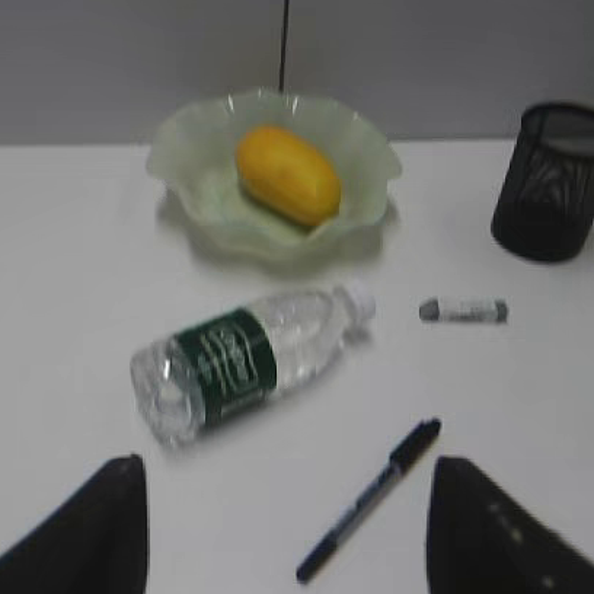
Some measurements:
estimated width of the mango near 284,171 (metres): 0.063
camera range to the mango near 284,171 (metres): 0.593
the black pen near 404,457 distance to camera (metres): 0.447
